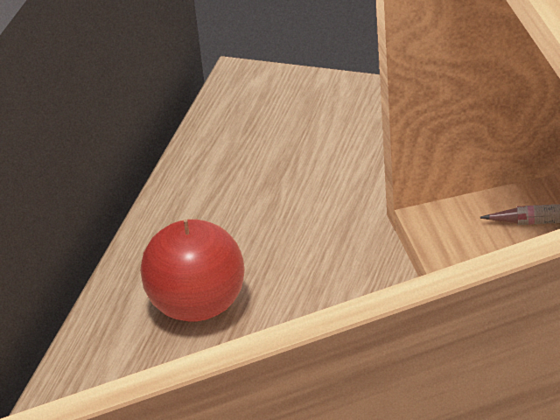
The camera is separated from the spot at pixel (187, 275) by 109.3cm.
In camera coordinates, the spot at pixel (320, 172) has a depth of 124.1cm.
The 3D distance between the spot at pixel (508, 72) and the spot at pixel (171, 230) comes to 23.2cm.
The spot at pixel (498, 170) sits 117.8cm from the camera.
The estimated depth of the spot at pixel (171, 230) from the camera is 111.3cm.
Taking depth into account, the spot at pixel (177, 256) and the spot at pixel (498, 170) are 22.6cm apart.
